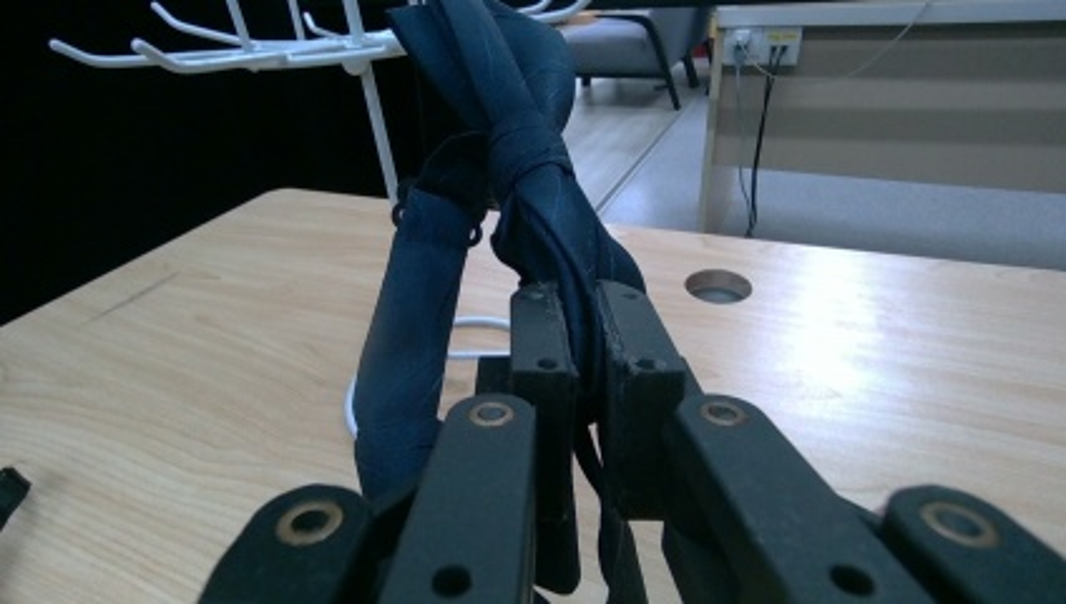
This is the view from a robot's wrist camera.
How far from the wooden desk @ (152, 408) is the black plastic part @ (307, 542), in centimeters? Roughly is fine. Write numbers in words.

thirty-seven centimetres

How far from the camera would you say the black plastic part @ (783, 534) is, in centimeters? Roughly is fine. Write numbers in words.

seven centimetres

